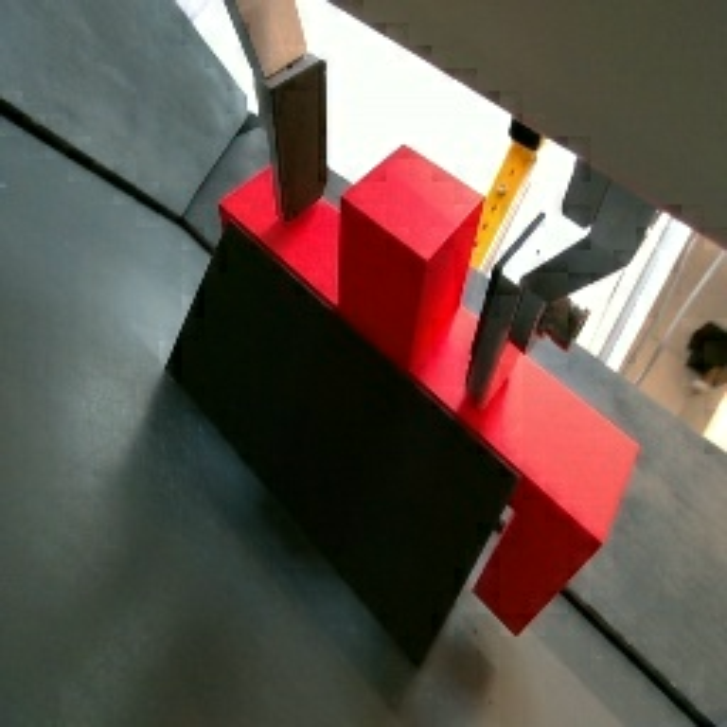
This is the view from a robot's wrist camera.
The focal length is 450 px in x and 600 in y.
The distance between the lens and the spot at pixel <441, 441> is 12.7 centimeters.
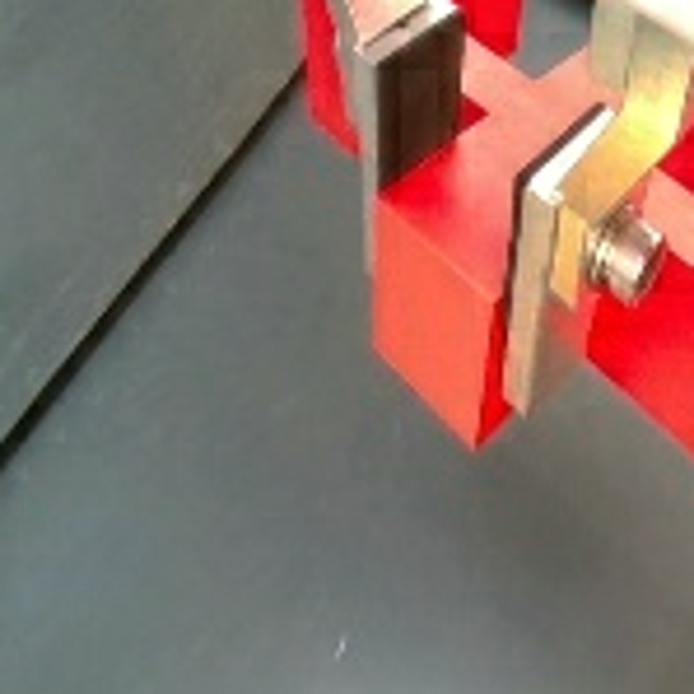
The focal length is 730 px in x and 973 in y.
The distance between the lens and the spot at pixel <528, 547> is 25.1 centimeters.
